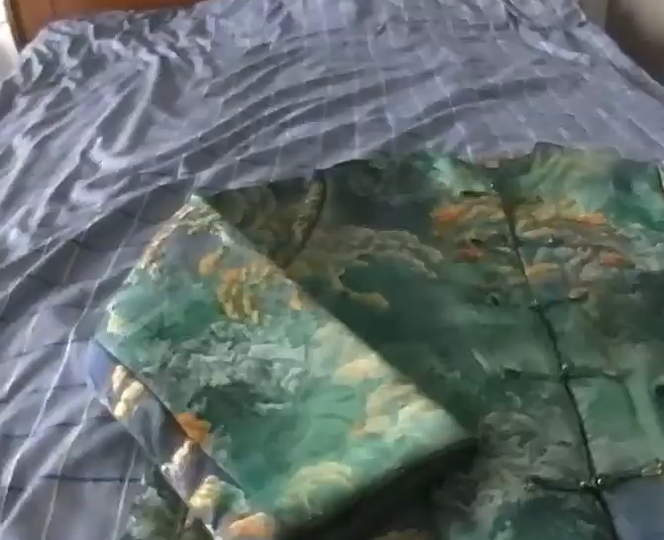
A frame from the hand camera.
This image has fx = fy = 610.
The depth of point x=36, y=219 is 76.0 cm.
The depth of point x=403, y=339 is 44.3 cm.
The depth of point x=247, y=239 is 52.3 cm.
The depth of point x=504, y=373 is 39.4 cm.
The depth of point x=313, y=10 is 162.7 cm.
